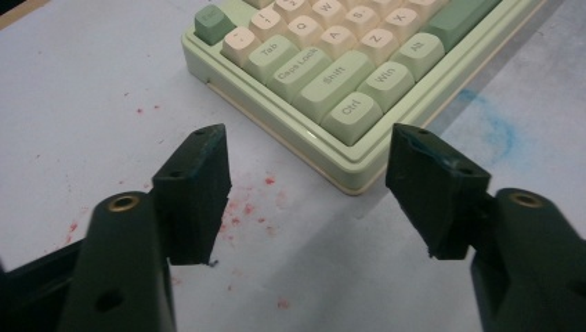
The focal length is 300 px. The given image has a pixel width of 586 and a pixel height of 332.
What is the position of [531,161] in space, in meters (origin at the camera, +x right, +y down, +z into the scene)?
(0.106, -0.002, 0.132)

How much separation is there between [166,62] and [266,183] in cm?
13.3

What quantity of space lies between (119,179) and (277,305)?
0.116m

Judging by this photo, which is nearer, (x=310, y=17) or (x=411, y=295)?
(x=411, y=295)

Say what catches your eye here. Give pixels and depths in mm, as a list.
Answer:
- Ctrl key (351,109): 129 mm

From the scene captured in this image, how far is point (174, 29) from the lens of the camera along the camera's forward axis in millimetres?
239

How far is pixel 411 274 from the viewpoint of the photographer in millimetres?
119

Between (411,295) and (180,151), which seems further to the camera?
(411,295)

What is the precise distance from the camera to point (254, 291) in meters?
0.127

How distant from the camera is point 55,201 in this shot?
0.172 m

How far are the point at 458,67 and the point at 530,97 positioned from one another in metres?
0.042

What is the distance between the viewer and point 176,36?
234mm

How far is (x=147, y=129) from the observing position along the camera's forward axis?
0.617ft

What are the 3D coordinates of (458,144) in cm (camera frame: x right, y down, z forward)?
(7.9, -1.0, 14.3)

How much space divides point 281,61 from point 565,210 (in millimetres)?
140

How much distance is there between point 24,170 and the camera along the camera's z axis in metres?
0.189

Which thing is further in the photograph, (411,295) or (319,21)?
(319,21)

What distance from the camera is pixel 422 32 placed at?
0.148 meters
